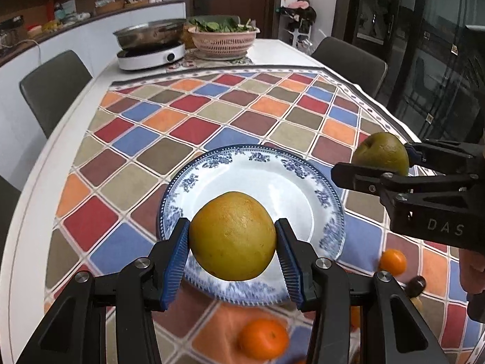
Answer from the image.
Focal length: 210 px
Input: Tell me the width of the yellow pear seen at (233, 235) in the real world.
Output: Best guess: 4.4 cm.
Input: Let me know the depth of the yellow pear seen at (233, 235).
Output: Looks like 9.4 cm.
